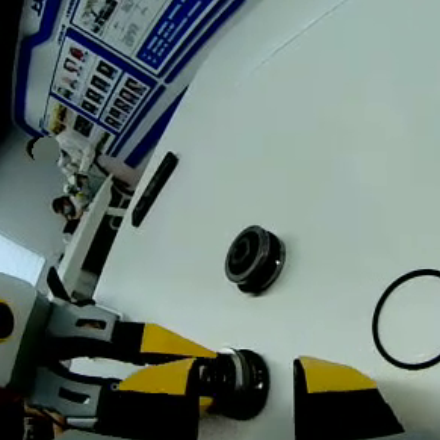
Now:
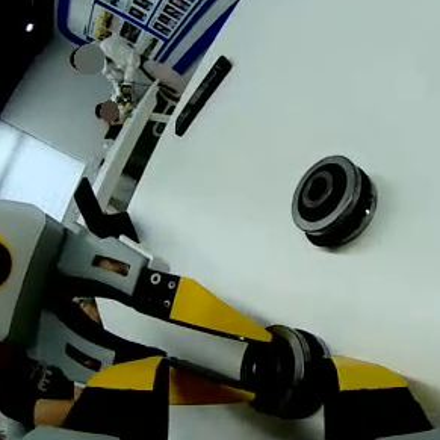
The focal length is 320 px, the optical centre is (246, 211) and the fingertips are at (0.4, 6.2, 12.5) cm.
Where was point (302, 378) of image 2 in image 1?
[241, 384]
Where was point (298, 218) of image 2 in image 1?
[229, 274]
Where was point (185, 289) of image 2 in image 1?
[149, 330]
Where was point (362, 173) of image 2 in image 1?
[270, 234]
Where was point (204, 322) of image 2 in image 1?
[167, 350]
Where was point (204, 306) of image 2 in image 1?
[166, 339]
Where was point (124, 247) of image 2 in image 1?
[100, 310]
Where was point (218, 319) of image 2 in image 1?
[177, 347]
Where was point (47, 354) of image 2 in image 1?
[43, 399]
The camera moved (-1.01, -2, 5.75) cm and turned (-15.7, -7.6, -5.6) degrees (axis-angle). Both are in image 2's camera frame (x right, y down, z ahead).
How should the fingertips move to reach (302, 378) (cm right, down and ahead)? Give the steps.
In image 1: (241, 384)
Lens distortion: large, but it has little effect on this depth
Without the rotation = (241, 384) rotated by (15.7, 7.6, 5.6) degrees = (271, 284)
Disparity in y = 284 - 378 = -94 px
Pixels from centre = 284 - 211 = 73 px
Depth = (focal length * move down - pixels from centre * move ahead) / disparity = (320 * (-2) - 73 * 5.75) / (-94) = (-640 - 419.75) / (-94) = -1059.75 / (-94) = 11.3 cm
Right of the camera ≈ 2.2 cm
Down from the camera ≈ 6.6 cm
From the fingertips = (right, down, depth) - fingertips = (2.2, 6.6, 11.3) - (0.4, 6.2, 12.5) = (1.8, 0.4, -1.2) cm
Between the fingers? yes
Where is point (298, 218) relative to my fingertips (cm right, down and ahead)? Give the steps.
In image 1: (229, 274)
Lens distortion: small
Without the rotation = (229, 274) rotated by (15.7, 7.6, 5.6) degrees = (270, 186)
Disparity in y = 186 - 218 = -32 px
Pixels from centre = 186 - 211 = -25 px
Depth = (focal length * move down - pixels from centre * move ahead) / disparity = (320 * (-2) - (-25) * 5.75) / (-32) = (-640 - (-143.75)) / (-32) = -496.25 / (-32) = 15.5 cm
Right of the camera = (x - centre x) * depth / focal length = (298 - 246) * 15.5 / 320 = 2.5 cm
Down from the camera = (y - centre y) * depth / focal length = (218 - 211) * 15.5 / 320 = 0.3 cm
From the fingertips = (right, down, depth) - fingertips = (2.5, 0.3, 15.5) - (0.4, 6.2, 12.5) = (2.1, -5.9, 3.0) cm
Between the fingers? no
